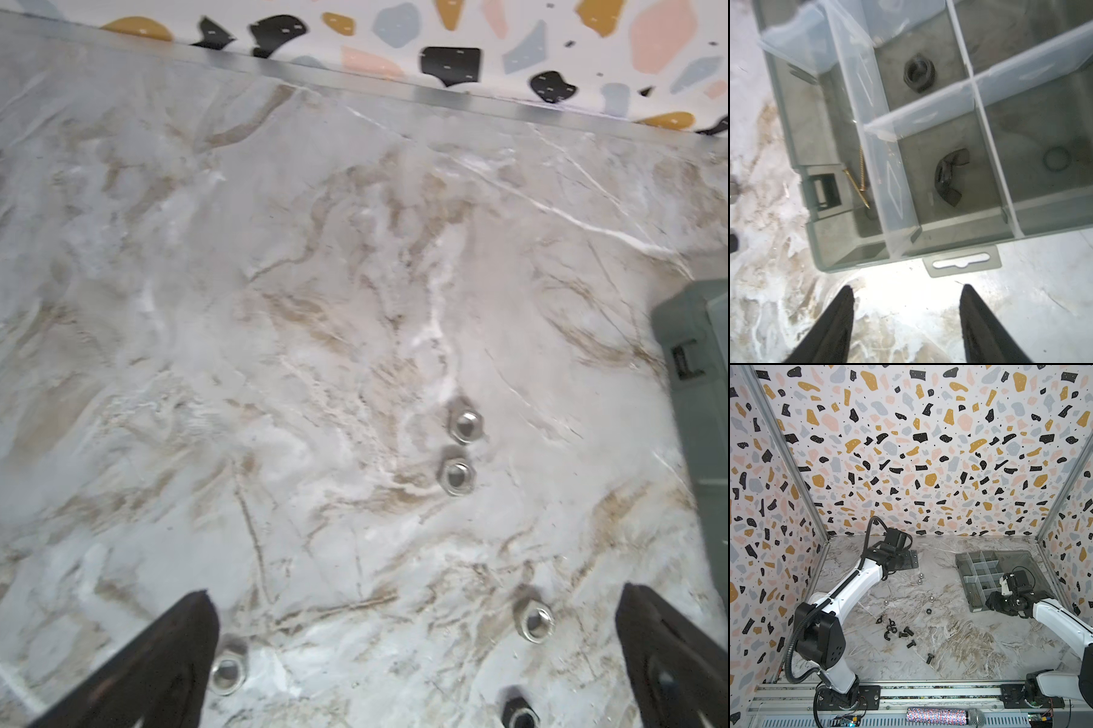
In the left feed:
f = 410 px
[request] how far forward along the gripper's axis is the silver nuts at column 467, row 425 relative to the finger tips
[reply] About 19.5 centimetres
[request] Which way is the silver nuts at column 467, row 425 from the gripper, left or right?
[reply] Right
